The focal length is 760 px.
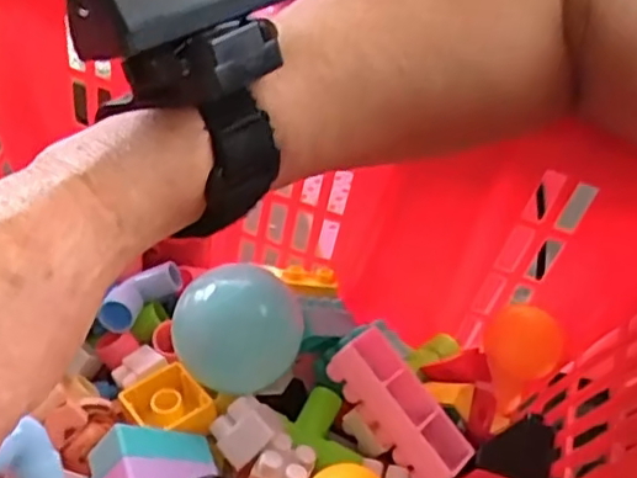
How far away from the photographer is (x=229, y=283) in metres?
0.330

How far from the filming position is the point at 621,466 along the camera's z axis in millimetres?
285

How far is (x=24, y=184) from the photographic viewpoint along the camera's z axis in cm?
21.1

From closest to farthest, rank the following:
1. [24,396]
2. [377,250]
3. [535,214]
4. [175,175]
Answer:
[24,396] → [175,175] → [535,214] → [377,250]

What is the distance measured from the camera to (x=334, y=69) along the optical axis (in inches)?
9.85

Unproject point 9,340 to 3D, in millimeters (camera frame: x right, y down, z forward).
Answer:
(-79, 26, 187)

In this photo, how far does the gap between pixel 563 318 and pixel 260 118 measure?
202 mm

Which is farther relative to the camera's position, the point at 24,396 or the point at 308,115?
the point at 308,115

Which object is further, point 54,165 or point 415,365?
point 415,365

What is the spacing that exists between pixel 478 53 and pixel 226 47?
0.097 meters

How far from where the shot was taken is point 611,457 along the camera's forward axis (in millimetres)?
294

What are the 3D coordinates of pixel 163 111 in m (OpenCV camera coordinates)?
(-0.046, -0.038, 0.224)

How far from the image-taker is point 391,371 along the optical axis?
13.57 inches

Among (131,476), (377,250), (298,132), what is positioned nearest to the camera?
(298,132)

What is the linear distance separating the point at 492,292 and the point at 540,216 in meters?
0.056

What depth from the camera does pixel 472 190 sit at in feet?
1.152

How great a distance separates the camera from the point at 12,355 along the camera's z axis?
0.187m

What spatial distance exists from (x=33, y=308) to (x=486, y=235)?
23.5 centimetres

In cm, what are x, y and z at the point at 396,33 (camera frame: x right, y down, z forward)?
(2.6, -6.9, 26.1)

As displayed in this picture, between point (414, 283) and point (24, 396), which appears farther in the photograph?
point (414, 283)

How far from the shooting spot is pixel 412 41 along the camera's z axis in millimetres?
263

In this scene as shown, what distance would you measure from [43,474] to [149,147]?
0.384 feet

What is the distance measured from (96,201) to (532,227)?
0.698 ft
